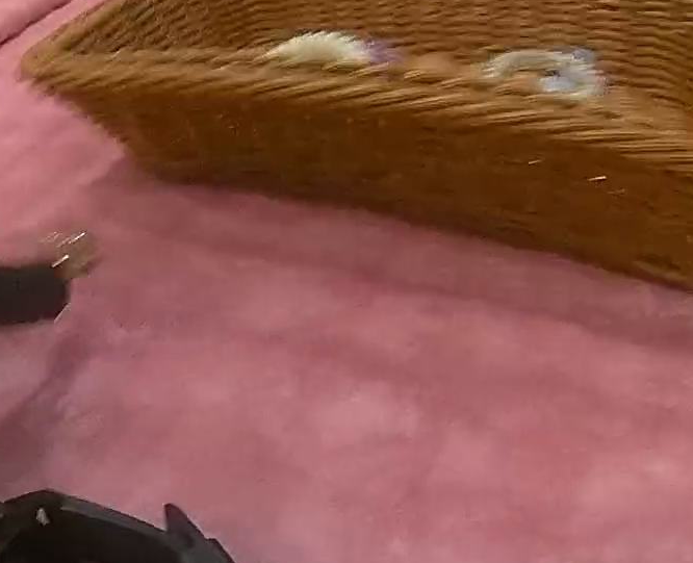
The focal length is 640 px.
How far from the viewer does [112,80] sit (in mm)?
186

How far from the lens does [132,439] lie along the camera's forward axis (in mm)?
152

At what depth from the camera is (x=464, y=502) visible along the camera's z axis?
138mm

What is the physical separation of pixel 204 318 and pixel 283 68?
77 mm

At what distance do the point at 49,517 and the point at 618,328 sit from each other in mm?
159

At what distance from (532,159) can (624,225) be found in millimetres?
36

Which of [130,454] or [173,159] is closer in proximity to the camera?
[130,454]

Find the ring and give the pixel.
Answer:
[71, 249]

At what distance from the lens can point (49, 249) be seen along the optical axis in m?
0.21

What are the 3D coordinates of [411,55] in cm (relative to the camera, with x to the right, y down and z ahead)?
(3.6, -11.6, 31.4)

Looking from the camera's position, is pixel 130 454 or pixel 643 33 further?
pixel 643 33

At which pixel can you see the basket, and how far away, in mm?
(482, 169), 185 mm

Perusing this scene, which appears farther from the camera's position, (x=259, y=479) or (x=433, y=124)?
(x=433, y=124)

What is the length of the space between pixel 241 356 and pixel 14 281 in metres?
0.07

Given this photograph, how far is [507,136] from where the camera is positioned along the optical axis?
164 millimetres

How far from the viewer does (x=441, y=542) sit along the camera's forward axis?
0.13m

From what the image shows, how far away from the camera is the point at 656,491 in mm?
139

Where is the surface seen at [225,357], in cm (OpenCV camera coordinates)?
(-3.3, 2.1, 17.3)

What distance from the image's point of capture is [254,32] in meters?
0.34
